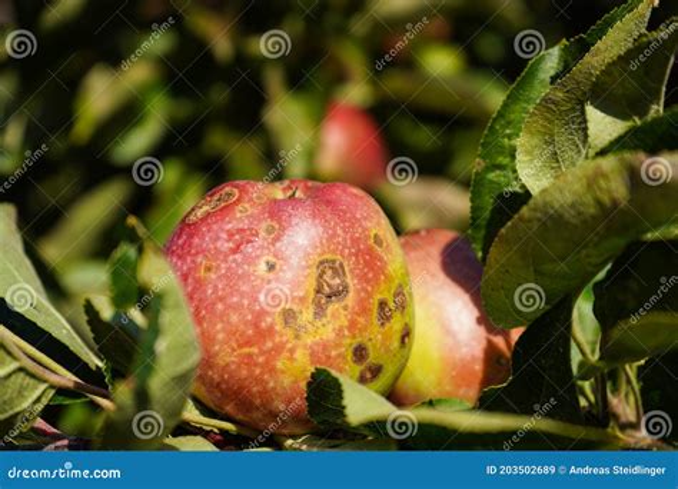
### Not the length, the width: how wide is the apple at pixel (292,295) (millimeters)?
70 millimeters

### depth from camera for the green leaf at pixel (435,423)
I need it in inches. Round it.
17 inches

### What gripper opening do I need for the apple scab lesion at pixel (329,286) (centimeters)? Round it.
1 centimeter

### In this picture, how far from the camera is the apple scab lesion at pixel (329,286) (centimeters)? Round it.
46 centimeters

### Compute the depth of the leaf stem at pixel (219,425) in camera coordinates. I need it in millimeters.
473 millimeters

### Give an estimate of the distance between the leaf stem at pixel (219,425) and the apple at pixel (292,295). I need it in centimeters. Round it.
4 centimeters

